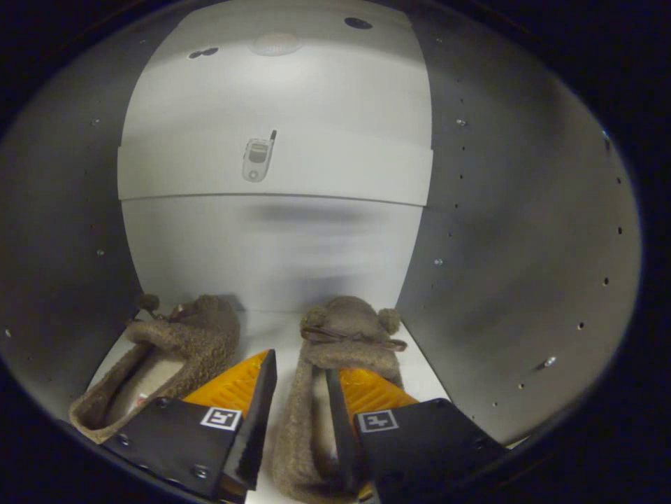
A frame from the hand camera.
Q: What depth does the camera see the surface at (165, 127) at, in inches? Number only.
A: 5.7
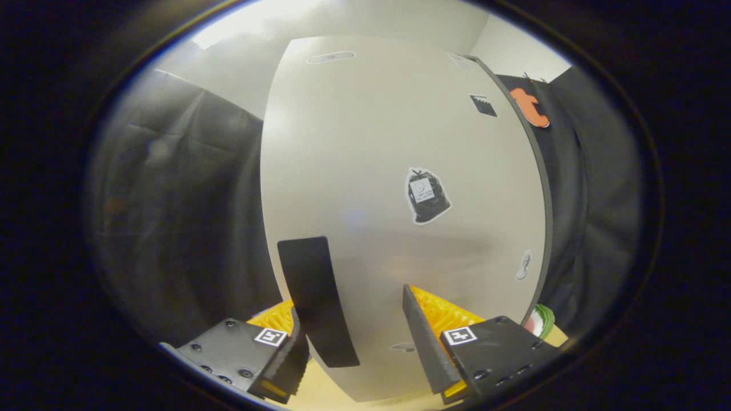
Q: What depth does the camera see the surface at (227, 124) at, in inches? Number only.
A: 23.6
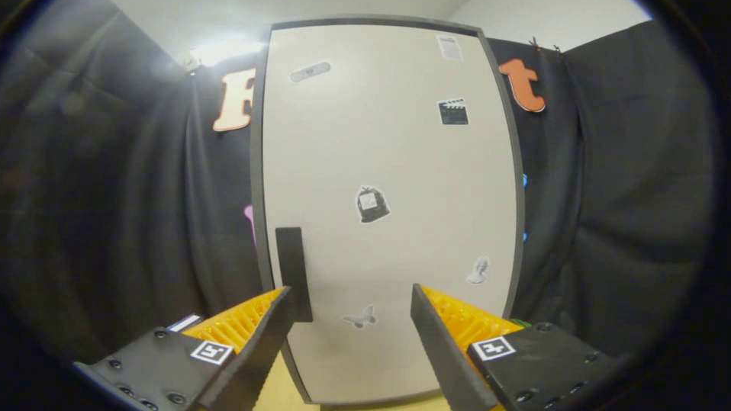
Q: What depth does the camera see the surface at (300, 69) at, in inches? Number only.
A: 11.1
